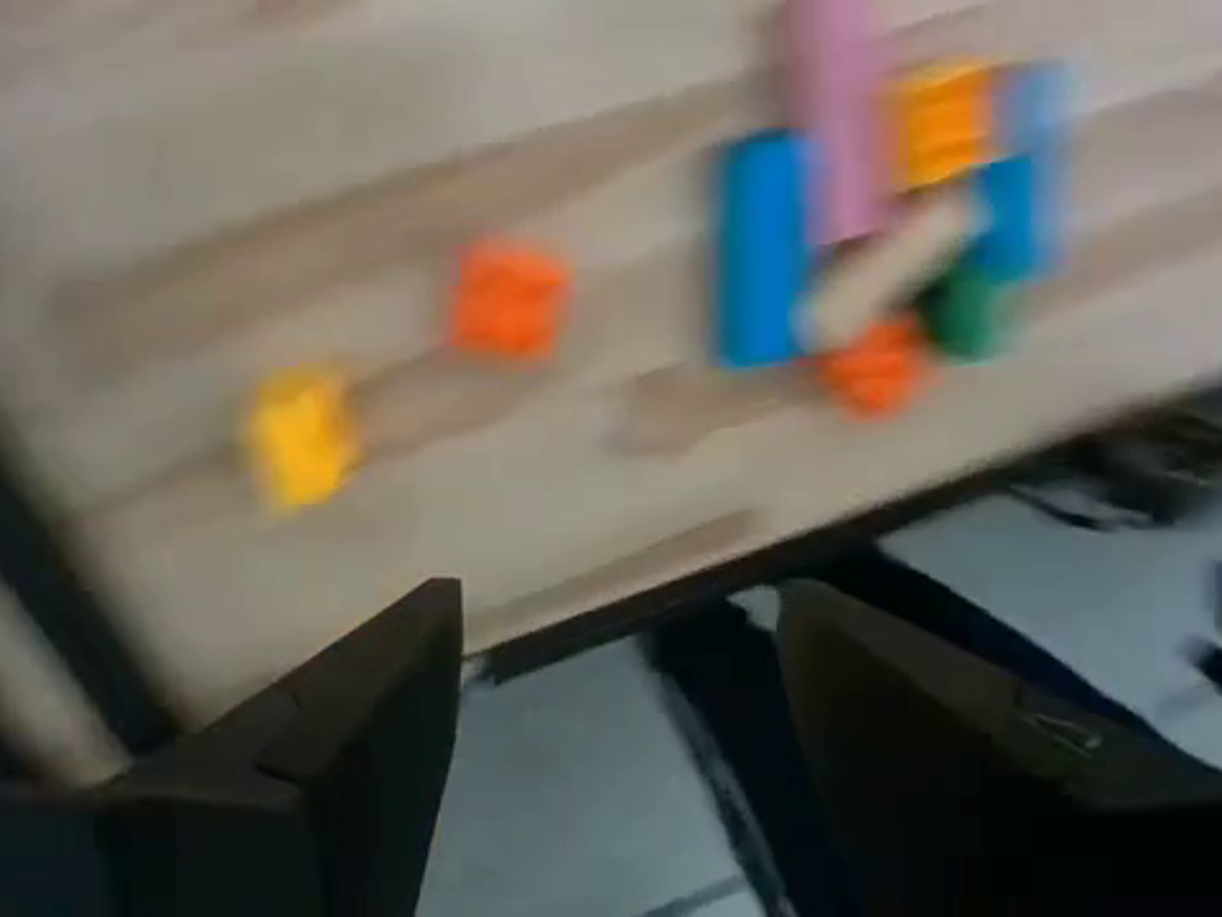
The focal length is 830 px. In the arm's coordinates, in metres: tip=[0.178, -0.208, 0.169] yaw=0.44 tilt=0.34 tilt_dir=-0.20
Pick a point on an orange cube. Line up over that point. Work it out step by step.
Orange cube: pixel (507, 296)
Going straight down, the gripper lands at: (428, 237)
Gap right in the image ≈ 0.021 m
Gap up in the image ≈ -0.016 m
Image right, in the arm's axes = (cos(yaw), sin(yaw)) = (cos(0.44), sin(0.44)) = (0.905, 0.426)
Image up, in the arm's axes = (-sin(yaw), cos(yaw)) = (-0.426, 0.905)
Move = gap right × image right + gap up × image up = 0.021 × (0.905, 0.426) + (-0.016) × (-0.426, 0.905) = (0.026, -0.006) m
Target = tip + move = (0.178, -0.208) + (0.026, -0.006) = (0.204, -0.214) m
Length of the move = √(0.026² + (-0.006)²) = 0.027 m
Lined up already (within 0.02 m)? 0.027 ≥ 0.02, so no
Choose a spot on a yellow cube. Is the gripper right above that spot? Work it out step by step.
Yellow cube: pixel (296, 436)
Going straight down, the gripper lands at: (428, 237)
Gap right in the image ≈ -0.048 m
Gap up in the image ≈ -0.045 m
Image right, in the arm's axes = (cos(yaw), sin(yaw)) = (cos(0.44), sin(0.44)) = (0.905, 0.426)
Image up, in the arm's axes = (-sin(yaw), cos(yaw)) = (-0.426, 0.905)
Move = gap right × image right + gap up × image up = -0.048 × (0.905, 0.426) + (-0.045) × (-0.426, 0.905) = (-0.024, -0.061) m
Target = tip + move = (0.178, -0.208) + (-0.024, -0.061) = (0.154, -0.269) m
Length of the move = √((-0.024)² + (-0.061)²) = 0.066 m
Lined up (within 0.02 m)? 0.066 ≥ 0.02, so no
